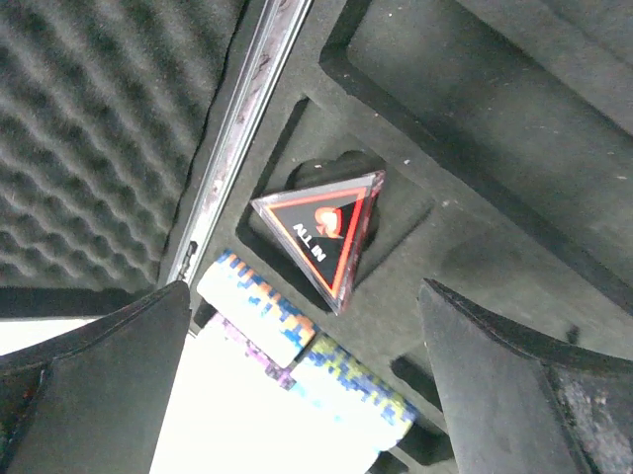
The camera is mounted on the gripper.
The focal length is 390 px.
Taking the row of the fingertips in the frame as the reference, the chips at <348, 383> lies below it.
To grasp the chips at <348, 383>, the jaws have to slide right.
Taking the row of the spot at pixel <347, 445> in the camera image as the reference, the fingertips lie above it.
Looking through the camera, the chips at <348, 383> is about 20.7 cm away.
